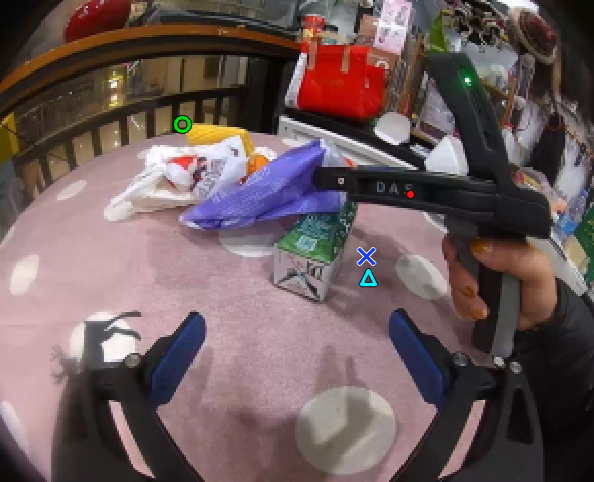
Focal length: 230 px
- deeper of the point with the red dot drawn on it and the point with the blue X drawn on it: the point with the blue X drawn on it
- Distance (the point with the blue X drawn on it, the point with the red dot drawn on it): 5.6 inches
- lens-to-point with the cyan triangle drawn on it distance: 8.6 inches
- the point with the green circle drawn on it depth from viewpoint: 37.5 inches
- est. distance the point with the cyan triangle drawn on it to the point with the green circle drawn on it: 47.4 inches
